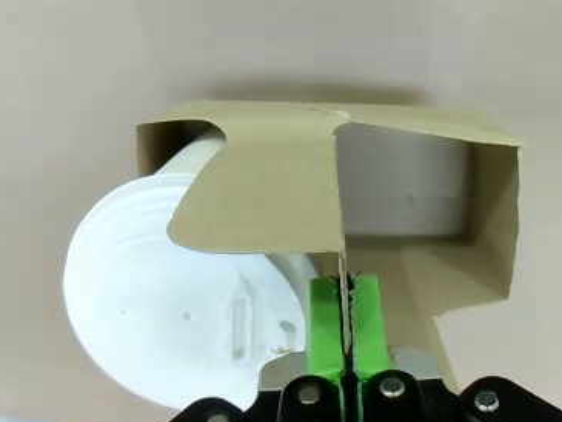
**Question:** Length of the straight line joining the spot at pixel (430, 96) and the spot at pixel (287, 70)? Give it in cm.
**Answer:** 10.8

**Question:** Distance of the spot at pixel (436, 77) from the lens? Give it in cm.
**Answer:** 39.3

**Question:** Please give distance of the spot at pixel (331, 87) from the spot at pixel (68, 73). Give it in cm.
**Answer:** 20.0

